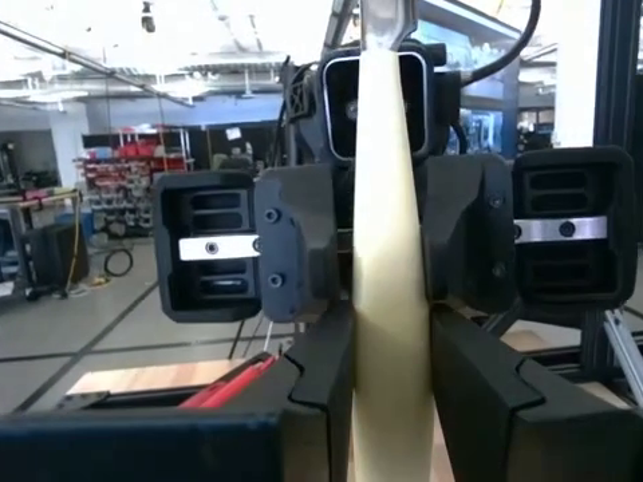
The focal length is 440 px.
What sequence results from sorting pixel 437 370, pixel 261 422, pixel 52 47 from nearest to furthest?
1. pixel 261 422
2. pixel 437 370
3. pixel 52 47

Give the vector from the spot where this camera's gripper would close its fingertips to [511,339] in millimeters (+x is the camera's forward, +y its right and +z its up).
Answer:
(594, 300, -145)

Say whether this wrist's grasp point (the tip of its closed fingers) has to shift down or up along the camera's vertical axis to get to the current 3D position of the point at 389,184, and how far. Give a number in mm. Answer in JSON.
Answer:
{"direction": "up", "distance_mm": 35}

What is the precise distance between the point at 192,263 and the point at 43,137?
567.7 centimetres

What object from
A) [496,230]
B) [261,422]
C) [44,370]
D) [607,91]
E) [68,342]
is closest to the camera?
[261,422]

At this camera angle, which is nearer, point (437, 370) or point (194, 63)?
point (437, 370)

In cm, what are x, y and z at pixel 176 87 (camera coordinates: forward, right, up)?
(506.2, -164.4, 174.6)

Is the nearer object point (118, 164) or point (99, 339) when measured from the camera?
point (99, 339)

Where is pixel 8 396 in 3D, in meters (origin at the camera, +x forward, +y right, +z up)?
(2.415, -1.669, -0.836)

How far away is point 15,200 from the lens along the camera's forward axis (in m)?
3.80

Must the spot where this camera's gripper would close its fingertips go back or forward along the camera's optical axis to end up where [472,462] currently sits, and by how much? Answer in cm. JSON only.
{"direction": "back", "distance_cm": 3.5}

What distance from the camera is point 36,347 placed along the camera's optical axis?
9.766 feet

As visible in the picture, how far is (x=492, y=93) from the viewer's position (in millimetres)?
1150

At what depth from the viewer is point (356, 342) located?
0.10 m

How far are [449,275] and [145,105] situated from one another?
5607mm

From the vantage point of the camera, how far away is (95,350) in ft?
9.46

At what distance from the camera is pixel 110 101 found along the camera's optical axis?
5031 mm

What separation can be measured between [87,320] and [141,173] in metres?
2.28

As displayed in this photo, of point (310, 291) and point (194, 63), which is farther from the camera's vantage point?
point (194, 63)

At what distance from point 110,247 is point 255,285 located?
5522mm

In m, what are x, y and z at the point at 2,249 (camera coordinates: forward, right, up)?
(3.819, -2.683, -0.074)

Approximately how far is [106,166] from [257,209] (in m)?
5.55

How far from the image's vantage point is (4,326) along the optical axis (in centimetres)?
337.6

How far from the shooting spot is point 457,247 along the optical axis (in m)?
0.10

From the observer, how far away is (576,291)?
16.2cm

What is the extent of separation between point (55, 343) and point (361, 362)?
3.51m

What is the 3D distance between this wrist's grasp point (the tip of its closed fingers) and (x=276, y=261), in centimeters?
6.2
